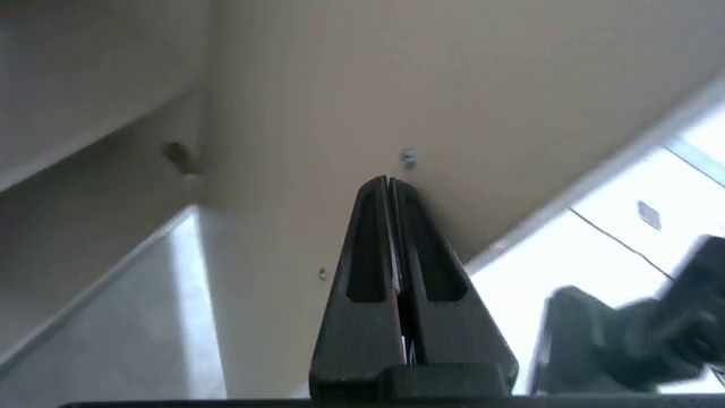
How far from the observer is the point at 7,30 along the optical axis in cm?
39.0

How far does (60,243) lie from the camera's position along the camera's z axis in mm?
542

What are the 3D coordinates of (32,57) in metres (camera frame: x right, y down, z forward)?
(-0.350, -0.161, 0.383)

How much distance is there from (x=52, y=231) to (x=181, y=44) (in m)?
0.35

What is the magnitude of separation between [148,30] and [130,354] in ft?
1.62

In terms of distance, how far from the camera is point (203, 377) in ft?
2.07

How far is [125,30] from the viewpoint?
1.468 feet

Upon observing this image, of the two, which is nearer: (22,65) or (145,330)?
(22,65)

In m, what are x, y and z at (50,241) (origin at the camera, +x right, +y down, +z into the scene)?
(-0.463, 0.049, 0.536)

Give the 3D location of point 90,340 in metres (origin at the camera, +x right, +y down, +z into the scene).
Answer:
(-0.429, 0.208, 0.570)

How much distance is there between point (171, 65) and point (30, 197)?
32.8 cm

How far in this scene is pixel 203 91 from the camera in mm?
482

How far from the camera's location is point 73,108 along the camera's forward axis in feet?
1.22

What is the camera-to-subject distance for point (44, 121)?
1.153 ft

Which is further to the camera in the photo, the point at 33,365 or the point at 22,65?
the point at 33,365

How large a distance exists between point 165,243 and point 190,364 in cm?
22.9

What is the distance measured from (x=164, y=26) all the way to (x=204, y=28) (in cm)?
5.8

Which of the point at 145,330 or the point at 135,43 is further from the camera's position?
the point at 145,330

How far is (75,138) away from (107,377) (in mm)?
406

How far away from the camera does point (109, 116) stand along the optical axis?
38.4 centimetres

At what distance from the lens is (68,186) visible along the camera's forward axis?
1.902 ft
